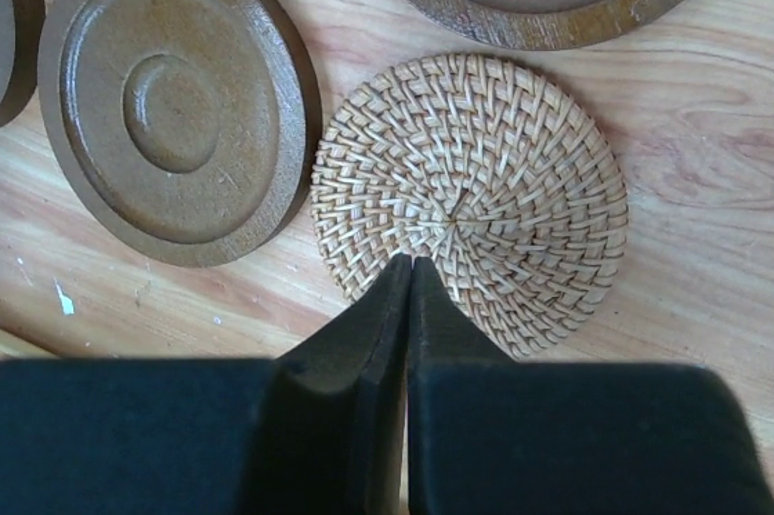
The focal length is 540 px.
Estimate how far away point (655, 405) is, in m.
0.033
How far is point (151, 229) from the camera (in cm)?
19.8
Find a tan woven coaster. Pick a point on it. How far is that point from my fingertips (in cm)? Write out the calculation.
Where the fingertips would meet: pixel (412, 270), depth: about 14.9 cm
Tan woven coaster: pixel (456, 160), depth: about 16.6 cm
Ahead = object depth - fingertip depth = 16.6 - 14.9 = 1.7 cm
Right of the fingertips: about 1.3 cm
Down from the fingertips: about -3.1 cm
Distance = sqrt(ahead^2 + right^2 + down^2) = sqrt(1.7^2 + 1.3^2 + (-3.1)^2) = 3.8 cm
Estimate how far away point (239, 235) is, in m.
0.185
